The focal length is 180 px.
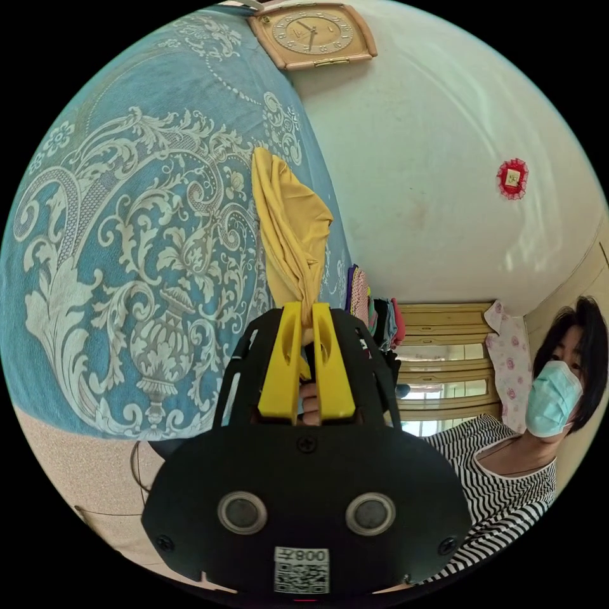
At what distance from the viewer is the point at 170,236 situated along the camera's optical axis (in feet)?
0.63

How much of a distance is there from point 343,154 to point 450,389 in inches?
110.23

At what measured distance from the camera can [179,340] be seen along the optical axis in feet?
0.69

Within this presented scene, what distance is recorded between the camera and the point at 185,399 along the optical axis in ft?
0.67

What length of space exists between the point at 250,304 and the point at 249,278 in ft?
0.18

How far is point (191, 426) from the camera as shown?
0.20 m

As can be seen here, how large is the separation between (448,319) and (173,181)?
9.697ft

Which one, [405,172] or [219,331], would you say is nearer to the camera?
[219,331]

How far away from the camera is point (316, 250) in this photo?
608 mm

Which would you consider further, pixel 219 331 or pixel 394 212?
pixel 394 212

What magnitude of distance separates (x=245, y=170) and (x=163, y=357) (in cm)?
40.8

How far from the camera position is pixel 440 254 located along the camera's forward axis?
1.44 meters

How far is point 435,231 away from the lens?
4.019 feet

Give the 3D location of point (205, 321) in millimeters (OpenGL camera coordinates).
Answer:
(-159, -17, -256)

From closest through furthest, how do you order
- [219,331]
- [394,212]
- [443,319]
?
[219,331] → [394,212] → [443,319]

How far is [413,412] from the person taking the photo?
184.1cm

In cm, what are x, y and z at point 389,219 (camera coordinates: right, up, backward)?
(68.2, 73.9, -125.3)

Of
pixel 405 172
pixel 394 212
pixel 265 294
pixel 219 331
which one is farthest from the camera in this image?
pixel 394 212

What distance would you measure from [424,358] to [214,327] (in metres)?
2.60

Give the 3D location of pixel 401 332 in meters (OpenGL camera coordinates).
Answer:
(1.075, -0.240, -1.828)

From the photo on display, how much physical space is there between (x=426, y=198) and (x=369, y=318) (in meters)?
1.25

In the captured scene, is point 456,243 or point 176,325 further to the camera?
point 456,243

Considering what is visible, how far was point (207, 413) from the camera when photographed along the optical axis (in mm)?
233
